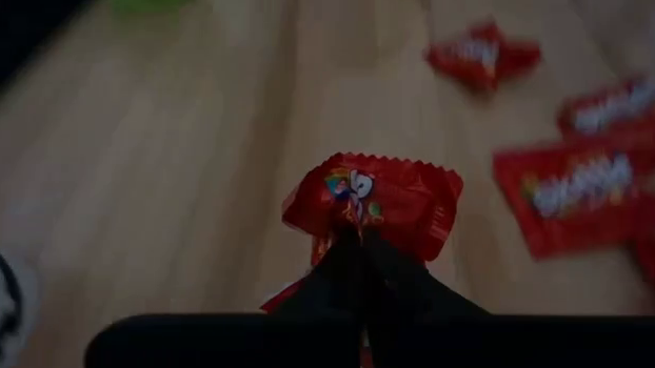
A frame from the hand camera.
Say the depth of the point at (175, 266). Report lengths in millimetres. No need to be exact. 198 mm.
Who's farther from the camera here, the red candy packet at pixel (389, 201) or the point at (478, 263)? The point at (478, 263).
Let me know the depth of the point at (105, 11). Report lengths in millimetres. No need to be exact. 394 mm.
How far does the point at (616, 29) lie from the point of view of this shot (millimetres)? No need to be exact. 290 mm.
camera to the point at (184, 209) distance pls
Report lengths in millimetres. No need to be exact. 221 mm.
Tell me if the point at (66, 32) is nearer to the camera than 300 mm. No.
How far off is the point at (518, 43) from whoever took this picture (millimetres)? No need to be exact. 290 mm.
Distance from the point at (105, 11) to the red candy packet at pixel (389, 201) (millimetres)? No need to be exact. 445 mm.
